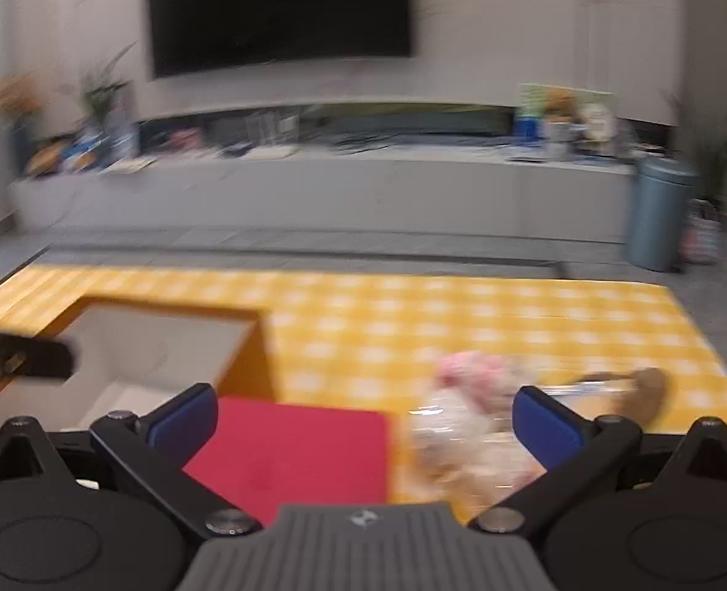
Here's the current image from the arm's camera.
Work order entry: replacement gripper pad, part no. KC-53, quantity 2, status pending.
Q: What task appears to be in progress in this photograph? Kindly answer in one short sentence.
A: A gripper appears to be packing or unpacking items at an open box.
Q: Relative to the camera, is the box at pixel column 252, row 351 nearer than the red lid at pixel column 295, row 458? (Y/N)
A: N.
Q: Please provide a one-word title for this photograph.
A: Packing
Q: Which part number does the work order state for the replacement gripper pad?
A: Part no. KC-53
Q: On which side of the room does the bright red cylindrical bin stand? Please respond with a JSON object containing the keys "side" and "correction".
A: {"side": "right", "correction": "The cylindrical bin is blue-grey, not bright red."}
